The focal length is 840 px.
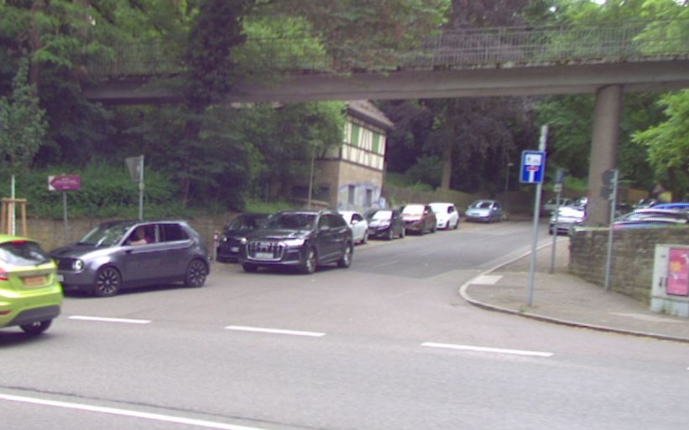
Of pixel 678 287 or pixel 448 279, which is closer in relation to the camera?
pixel 678 287

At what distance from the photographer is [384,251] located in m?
34.7

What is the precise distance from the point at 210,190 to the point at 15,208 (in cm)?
1180

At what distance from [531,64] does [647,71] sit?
13.0 ft

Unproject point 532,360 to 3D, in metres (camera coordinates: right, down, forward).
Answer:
(1.98, 1.57, 9.81)

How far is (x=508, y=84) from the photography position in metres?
32.6

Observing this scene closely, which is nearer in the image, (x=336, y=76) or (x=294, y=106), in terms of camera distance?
(x=336, y=76)

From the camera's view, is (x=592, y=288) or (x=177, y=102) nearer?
(x=592, y=288)

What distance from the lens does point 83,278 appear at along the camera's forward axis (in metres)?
10.2

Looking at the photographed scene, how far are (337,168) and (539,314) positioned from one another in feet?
94.2

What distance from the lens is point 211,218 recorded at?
30.6m

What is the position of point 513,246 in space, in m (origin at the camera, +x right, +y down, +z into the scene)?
(7.44, 1.48, 41.29)

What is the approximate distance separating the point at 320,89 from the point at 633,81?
10.7m

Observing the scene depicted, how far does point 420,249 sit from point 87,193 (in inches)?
635

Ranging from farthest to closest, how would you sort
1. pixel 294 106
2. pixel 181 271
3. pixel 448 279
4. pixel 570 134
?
pixel 570 134, pixel 294 106, pixel 448 279, pixel 181 271

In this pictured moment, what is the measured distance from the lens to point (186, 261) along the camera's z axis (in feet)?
58.2

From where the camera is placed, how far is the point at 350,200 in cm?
4688

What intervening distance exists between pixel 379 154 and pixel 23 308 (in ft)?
136

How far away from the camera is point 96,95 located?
32.1 metres

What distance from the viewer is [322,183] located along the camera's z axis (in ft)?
147

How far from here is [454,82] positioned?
32.6 meters

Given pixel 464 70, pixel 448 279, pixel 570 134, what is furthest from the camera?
pixel 570 134

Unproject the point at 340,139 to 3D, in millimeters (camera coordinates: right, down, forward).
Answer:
(-316, -3453, 40561)
